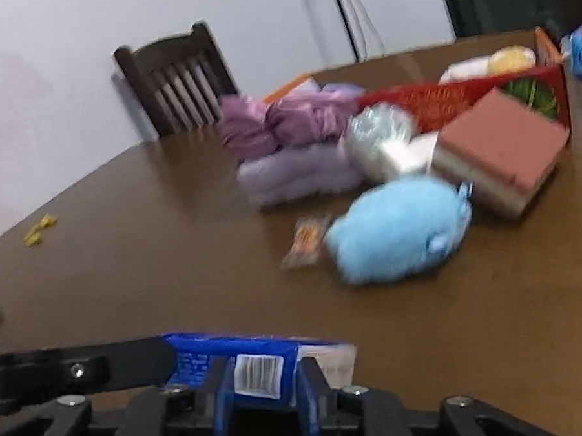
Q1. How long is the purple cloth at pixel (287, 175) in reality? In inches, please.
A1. 4 inches

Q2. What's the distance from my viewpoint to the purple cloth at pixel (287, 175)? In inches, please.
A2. 16 inches

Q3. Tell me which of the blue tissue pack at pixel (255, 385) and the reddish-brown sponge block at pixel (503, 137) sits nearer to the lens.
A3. the blue tissue pack

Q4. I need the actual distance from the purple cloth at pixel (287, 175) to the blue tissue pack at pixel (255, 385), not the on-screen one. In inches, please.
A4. 11 inches

